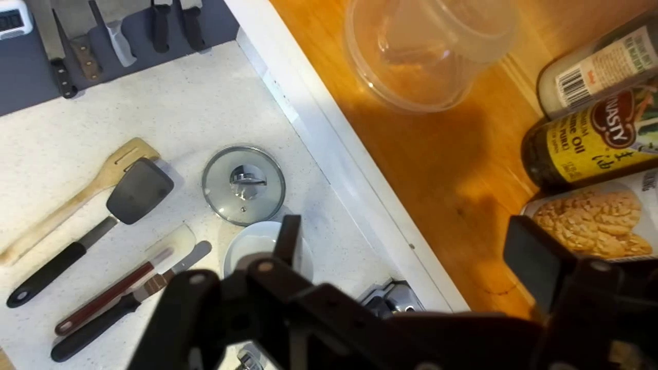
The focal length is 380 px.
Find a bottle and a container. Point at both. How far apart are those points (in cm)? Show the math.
Bottle: at (613, 63), depth ≈ 30.5 cm
Container: at (421, 42), depth ≈ 24.4 cm
Offset in the image plane ≈ 17.0 cm
Depth offset = 30.5 - 24.4 = 6.1 cm
Distance = √(offset in the image plane² + depth offset²) = √(17.0² + 6.1²) = 18.1 cm
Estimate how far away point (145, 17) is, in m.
0.626
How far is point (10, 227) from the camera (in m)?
0.613
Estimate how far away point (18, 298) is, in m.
0.584
